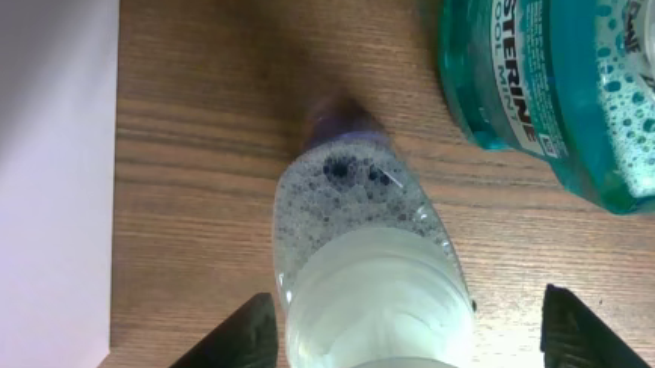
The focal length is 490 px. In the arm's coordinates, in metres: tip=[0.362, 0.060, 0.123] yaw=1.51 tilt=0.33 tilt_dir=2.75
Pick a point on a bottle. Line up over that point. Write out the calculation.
Bottle: at (601, 77)
Going straight down, the gripper lands at: (360, 185)
Error right in the picture ≈ 0.039 m
Error up in the picture ≈ 0.047 m
Picture right, in the arm's axes = (cos(yaw), sin(yaw)) = (cos(1.51), sin(1.51)) = (0.061, 0.998)
Picture up, in the arm's axes = (-sin(yaw), cos(yaw)) = (-0.998, 0.061)
Move = error right × picture right + error up × picture up = 0.039 × (0.061, 0.998) + 0.047 × (-0.998, 0.061) = (-0.045, 0.042) m
Target = tip + move = (0.362, 0.060) + (-0.045, 0.042) = (0.317, 0.102) m
Length of the move = √((-0.045)² + 0.042²) = 0.062 m
Lined up already (within 0.02 m)? 0.062 ≥ 0.02, so no
